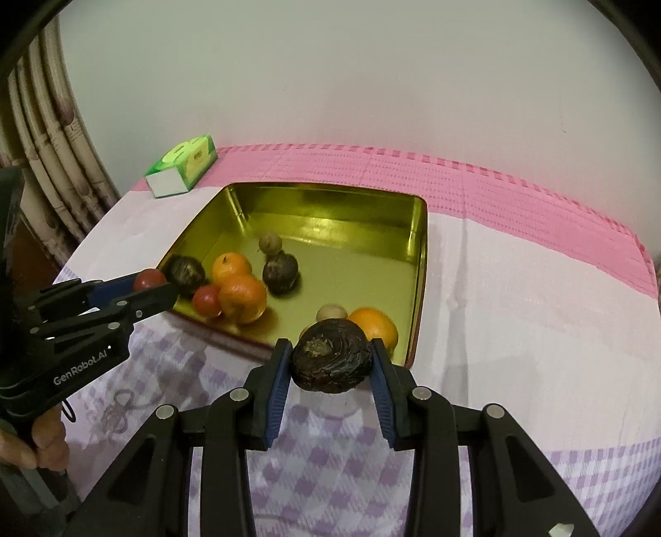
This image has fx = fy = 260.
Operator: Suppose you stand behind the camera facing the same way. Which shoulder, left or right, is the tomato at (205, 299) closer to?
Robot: Left.
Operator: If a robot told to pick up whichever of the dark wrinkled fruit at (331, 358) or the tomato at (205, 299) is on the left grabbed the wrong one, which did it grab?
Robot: The dark wrinkled fruit.
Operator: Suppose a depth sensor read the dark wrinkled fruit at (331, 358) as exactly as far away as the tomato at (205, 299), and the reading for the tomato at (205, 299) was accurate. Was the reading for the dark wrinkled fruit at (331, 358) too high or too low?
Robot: Too high.
